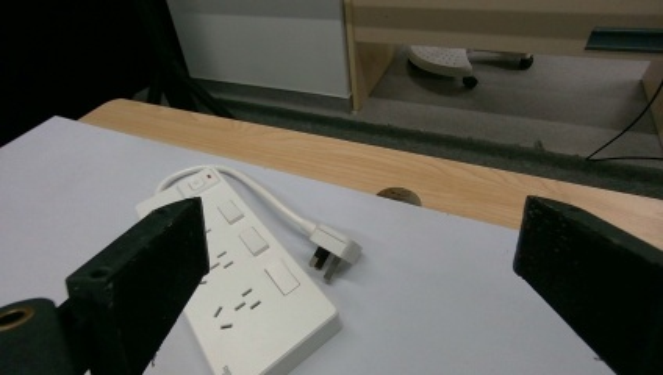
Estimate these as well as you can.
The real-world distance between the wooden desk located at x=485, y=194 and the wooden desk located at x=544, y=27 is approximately 105.2 centimetres.
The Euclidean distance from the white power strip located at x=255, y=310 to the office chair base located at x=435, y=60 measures 168.3 centimetres.
